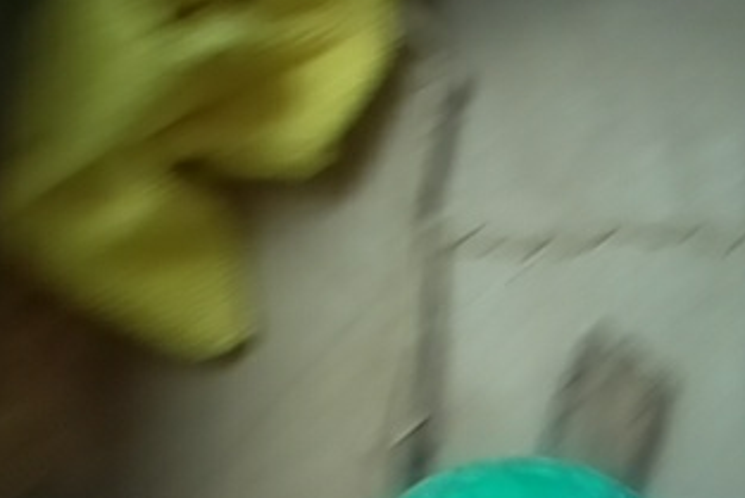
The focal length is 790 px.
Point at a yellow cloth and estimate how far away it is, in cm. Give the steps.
Position in the image: (220, 44)
Edges: (29, 47), (345, 130)
Span in the image = √((345 − 29)² + (130 − 47)²) = 327 px
Physical span ≈ 6.3 cm
Distance from the camera = focal length × physical span ÷ span in the image = 790 × 6.3 ÷ 327 = 15.2 cm
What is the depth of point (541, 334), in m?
0.179
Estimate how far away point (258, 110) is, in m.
0.166
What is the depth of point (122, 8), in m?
0.125
